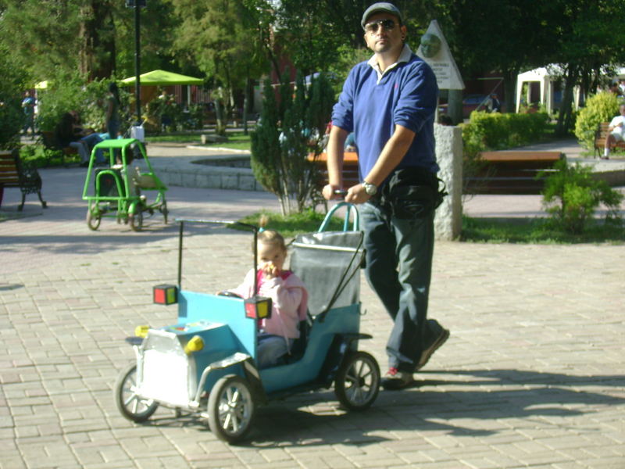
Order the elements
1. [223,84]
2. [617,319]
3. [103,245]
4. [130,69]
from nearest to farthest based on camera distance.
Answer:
1. [617,319]
2. [103,245]
3. [223,84]
4. [130,69]

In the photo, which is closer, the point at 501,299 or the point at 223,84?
the point at 501,299

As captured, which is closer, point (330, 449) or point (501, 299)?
point (330, 449)

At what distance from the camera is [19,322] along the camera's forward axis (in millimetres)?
7086

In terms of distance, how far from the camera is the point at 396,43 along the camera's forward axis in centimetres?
513

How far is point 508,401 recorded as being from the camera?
205 inches

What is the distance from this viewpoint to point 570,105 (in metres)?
39.7

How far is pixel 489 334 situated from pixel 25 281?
165 inches

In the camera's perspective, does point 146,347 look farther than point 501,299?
No

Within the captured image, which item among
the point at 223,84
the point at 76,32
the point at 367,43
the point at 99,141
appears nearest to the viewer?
the point at 367,43

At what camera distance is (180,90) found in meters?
62.5

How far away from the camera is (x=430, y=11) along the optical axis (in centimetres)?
3291

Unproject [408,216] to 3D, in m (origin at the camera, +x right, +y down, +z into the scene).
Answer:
(0.49, -0.09, 5.16)

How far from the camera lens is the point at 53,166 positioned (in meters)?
22.6

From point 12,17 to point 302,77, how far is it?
24.2 metres

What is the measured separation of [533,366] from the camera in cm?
592

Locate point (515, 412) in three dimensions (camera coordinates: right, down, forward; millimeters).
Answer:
(1019, 893, 5023)

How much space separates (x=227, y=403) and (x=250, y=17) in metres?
35.3

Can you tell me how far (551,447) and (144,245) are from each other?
6961mm

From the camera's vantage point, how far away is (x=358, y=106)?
210 inches

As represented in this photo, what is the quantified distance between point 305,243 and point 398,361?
0.81m

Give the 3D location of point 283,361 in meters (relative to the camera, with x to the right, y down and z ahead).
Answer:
(-0.14, 0.61, 4.82)

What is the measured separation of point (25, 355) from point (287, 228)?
18.5ft
